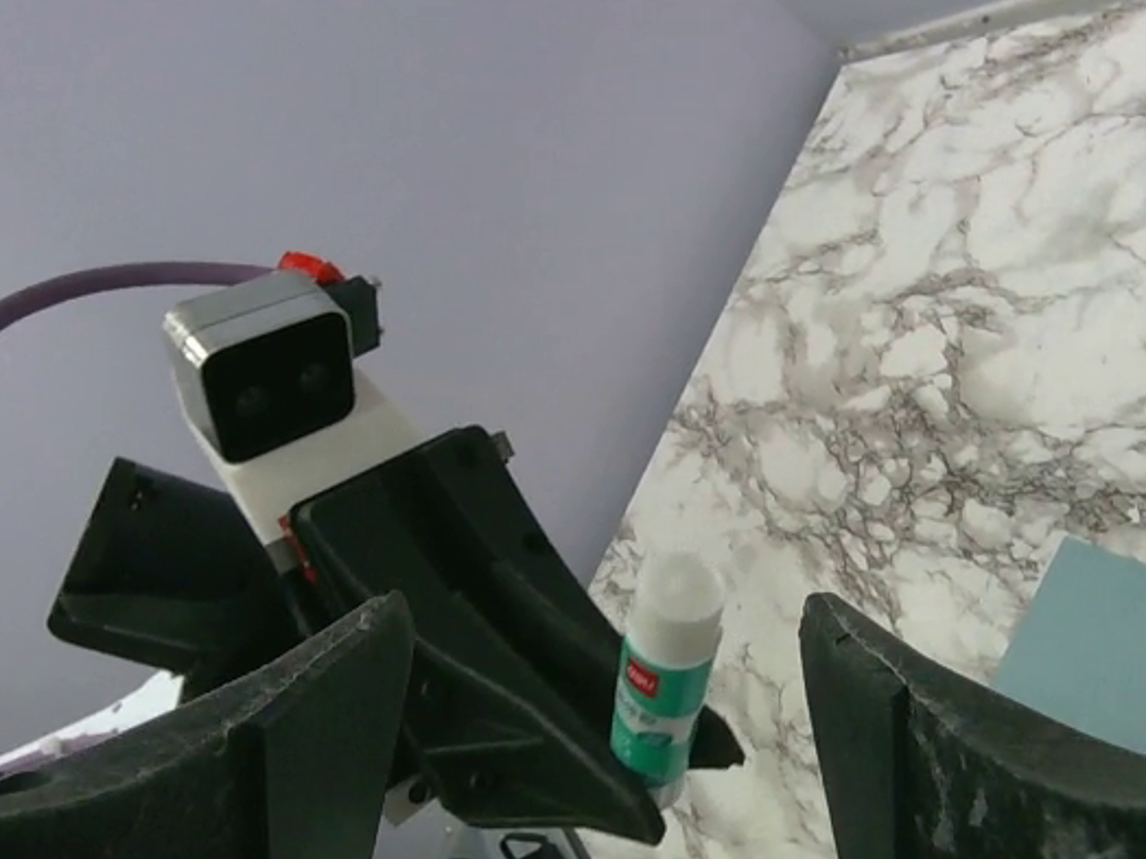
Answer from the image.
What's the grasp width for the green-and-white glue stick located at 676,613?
1.8 cm.
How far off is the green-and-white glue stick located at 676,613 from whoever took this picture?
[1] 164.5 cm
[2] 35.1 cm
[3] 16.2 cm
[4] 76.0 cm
[3]
